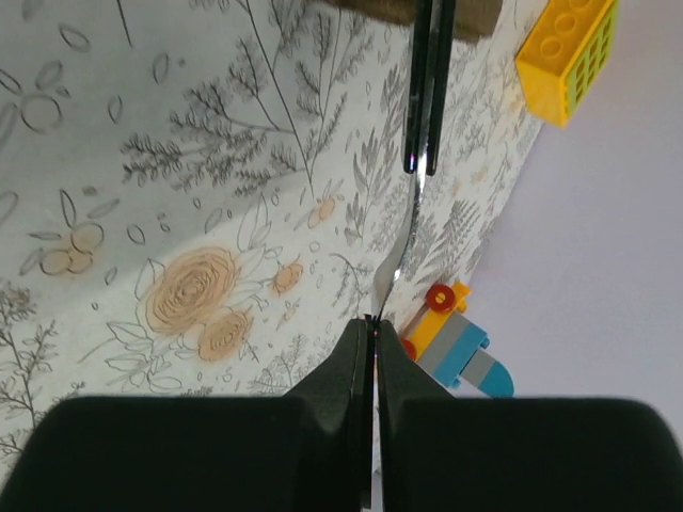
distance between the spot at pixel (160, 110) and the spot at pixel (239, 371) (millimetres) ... 149
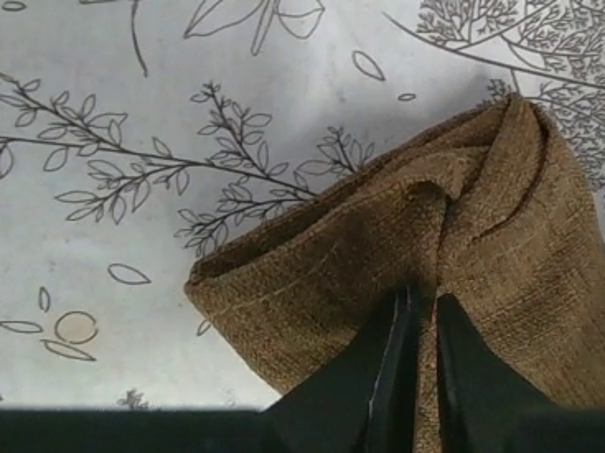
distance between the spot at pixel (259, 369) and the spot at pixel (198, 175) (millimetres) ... 44
